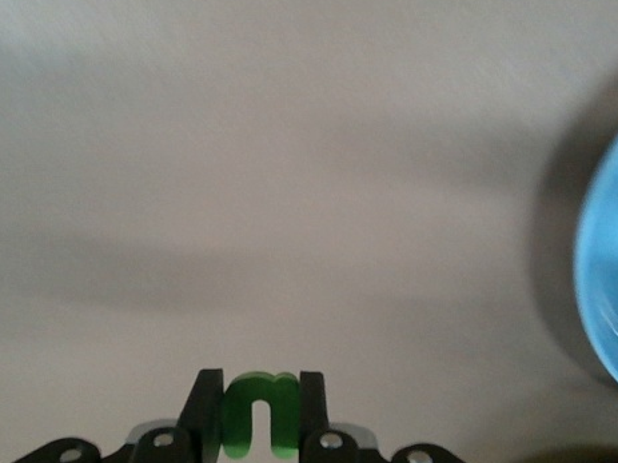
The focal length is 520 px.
Q: Between the lime green arch-shaped letter at (238, 404) and pixel (170, 148), which is nearer the lens?
A: Pretty sure it's the lime green arch-shaped letter at (238, 404).
Q: How far back from the lens is pixel (541, 174)? Measure in centimetres.
A: Looks like 25cm.
Q: What is the direct line distance between pixel (541, 174) and the lime green arch-shaped letter at (238, 404)? Measure in centimetres.
A: Just about 18cm.
